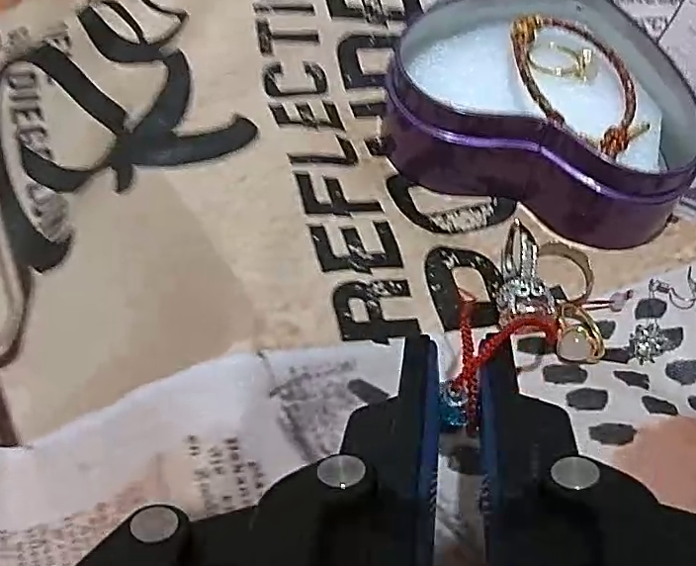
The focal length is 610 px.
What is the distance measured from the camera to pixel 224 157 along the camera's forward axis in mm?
172

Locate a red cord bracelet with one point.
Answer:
(495, 341)

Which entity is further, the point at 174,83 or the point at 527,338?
the point at 174,83

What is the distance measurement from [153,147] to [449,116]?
0.289ft

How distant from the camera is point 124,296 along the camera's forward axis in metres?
0.152

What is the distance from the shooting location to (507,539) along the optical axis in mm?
76

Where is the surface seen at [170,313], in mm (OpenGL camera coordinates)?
(-43, -8, -144)

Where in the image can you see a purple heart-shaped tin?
(550, 168)

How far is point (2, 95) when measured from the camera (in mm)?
190

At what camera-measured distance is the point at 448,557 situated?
117 millimetres

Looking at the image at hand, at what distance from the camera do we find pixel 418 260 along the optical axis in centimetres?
16.3

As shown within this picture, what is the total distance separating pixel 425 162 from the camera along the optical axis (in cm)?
17.4

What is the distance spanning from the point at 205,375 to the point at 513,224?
0.332 feet

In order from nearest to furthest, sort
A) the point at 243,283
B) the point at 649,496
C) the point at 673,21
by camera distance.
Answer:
1. the point at 649,496
2. the point at 243,283
3. the point at 673,21

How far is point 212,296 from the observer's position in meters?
0.144

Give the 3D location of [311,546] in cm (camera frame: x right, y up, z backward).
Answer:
(-0.6, -3.4, -7.3)

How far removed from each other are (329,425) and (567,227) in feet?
0.306

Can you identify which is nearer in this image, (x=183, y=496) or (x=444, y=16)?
(x=183, y=496)

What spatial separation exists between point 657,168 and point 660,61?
0.045 m
